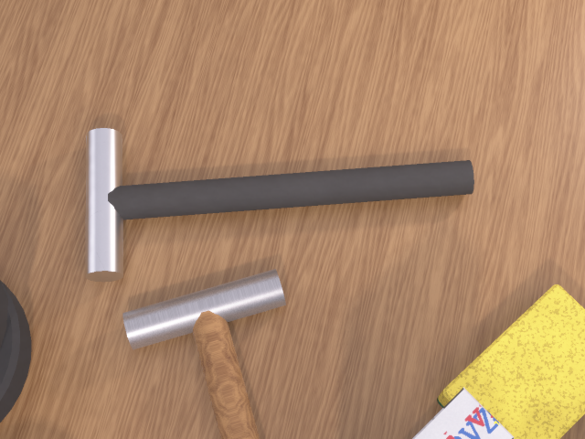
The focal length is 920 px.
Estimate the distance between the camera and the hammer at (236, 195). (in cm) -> 66.1 cm
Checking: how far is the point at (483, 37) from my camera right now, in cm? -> 72.9 cm
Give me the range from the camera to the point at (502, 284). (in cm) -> 65.9 cm
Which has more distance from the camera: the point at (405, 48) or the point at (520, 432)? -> the point at (405, 48)
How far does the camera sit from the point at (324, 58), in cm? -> 72.6 cm
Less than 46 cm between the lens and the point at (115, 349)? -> nope
